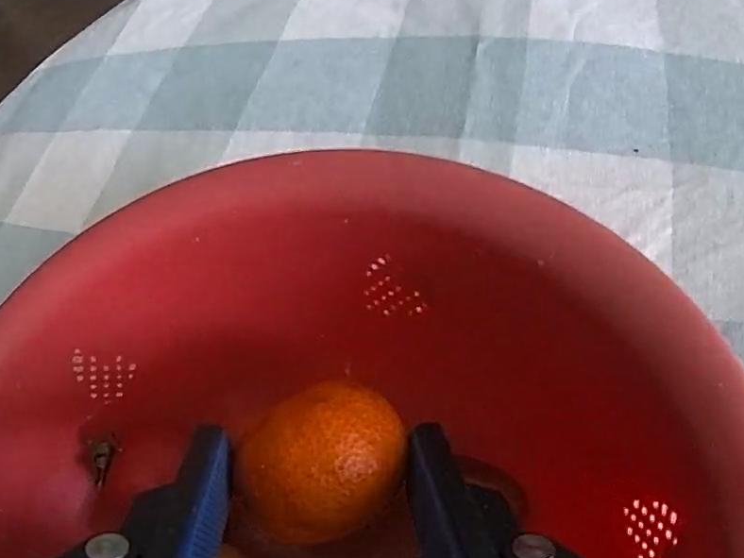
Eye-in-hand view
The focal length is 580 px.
Planning a pinch grasp: is the orange mandarin narrower than the 0.64 inches finger gap? (Y/N)
N.
Checking: how far is the red perforated bowl from my camera right now? Round it. Use a full sentence.
Seen from the camera, the red perforated bowl lies at a depth of 3 inches.
Find the depth of the cloth. Round it. Use a full sentence.
The camera's distance to the cloth comes out to 7 inches.
